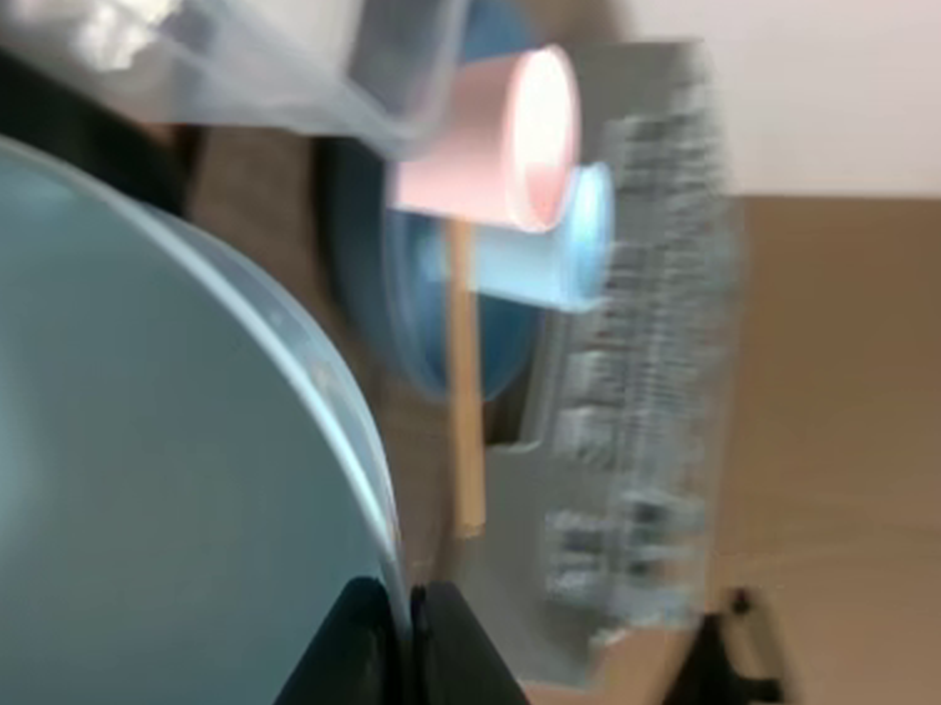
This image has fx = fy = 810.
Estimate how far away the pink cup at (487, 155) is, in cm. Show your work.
Physical size ≈ 6.7 cm
Edges: (477, 223), (503, 58)
Size in the image = √((503 − 477)² + (223 − 58)²) = 167 px
Depth = focal length × physical size ÷ size in the image = 810 × 6.7 ÷ 167 = 32.5 cm
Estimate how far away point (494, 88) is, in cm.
32.0
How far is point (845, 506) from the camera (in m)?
1.012
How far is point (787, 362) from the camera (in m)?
1.075
